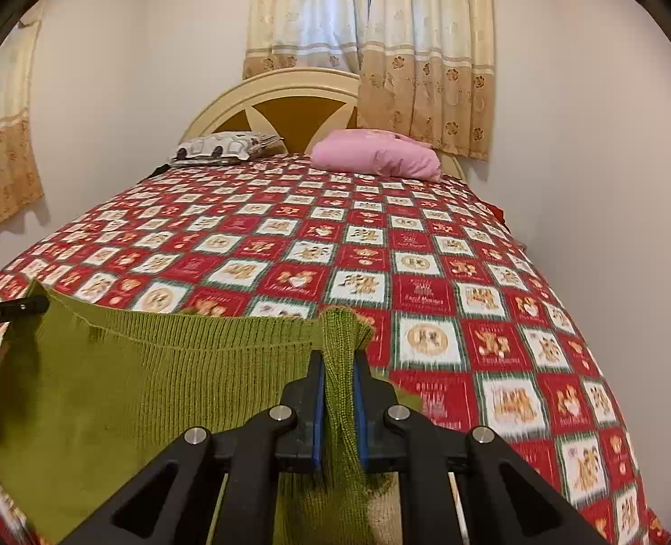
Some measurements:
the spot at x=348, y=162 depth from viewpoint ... 0.977 m
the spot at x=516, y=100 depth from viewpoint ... 1.126 m
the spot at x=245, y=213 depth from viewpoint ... 0.600 m
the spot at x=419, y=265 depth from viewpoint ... 0.433 m
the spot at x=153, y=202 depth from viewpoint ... 0.733 m
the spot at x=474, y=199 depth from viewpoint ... 0.899 m
